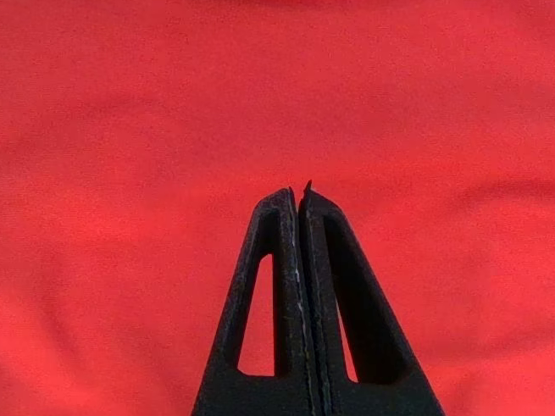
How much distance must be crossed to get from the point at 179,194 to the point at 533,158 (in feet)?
0.430

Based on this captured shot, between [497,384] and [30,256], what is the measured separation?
0.600 feet

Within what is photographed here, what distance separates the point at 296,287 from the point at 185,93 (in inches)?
4.32

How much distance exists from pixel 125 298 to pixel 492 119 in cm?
14.9

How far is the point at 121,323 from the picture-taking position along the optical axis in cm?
19.7

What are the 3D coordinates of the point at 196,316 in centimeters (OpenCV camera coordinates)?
(-3.1, 4.1, 20.2)

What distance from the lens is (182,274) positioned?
0.654 ft

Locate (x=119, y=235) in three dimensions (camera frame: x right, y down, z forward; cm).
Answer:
(-5.6, 1.0, 19.2)

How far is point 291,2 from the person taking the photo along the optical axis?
7.64 inches

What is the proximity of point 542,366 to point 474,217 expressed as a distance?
0.219 feet

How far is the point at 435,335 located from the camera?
21.5 centimetres

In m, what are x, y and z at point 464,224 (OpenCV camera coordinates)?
(0.070, 0.007, 0.211)

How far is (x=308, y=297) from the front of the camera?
0.100m

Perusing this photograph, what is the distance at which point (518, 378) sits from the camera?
0.219m

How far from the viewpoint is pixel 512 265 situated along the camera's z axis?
8.43 inches

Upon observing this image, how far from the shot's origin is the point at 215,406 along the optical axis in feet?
0.256

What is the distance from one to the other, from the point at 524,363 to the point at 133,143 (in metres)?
0.171

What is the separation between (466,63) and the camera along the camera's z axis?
20.4 centimetres
